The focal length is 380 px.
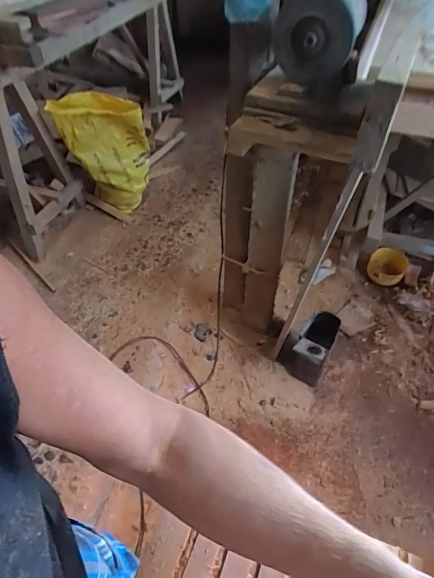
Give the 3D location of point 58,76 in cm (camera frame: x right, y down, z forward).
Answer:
(-98.6, -132.2, 239.0)

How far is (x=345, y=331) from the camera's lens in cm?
162.4

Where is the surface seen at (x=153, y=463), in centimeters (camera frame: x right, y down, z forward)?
(-5.1, 14.1, 31.0)

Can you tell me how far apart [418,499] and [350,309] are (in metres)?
0.759

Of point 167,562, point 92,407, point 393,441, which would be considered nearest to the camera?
point 92,407

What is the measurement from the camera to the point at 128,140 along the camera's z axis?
167.8 cm

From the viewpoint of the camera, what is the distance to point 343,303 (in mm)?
1719

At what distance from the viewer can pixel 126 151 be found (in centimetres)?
169.9

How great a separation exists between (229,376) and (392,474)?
2.058 feet

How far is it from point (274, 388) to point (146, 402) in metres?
1.186

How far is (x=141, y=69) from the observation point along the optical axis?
2.133 m

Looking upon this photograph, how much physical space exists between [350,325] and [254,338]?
44.7cm

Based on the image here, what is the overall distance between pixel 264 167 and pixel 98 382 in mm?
810

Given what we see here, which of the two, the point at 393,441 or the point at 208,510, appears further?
the point at 393,441

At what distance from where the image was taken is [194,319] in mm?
1534

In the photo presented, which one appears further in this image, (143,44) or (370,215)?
(143,44)

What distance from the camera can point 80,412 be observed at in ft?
0.830

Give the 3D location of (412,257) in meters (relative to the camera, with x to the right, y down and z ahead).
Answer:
(0.960, -0.152, 1.884)

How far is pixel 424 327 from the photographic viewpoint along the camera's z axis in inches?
64.28

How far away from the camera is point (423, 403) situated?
1.417 m

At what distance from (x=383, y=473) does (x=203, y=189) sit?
1502 mm

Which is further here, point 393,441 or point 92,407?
point 393,441

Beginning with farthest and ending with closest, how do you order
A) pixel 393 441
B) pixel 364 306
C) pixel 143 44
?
pixel 143 44, pixel 364 306, pixel 393 441
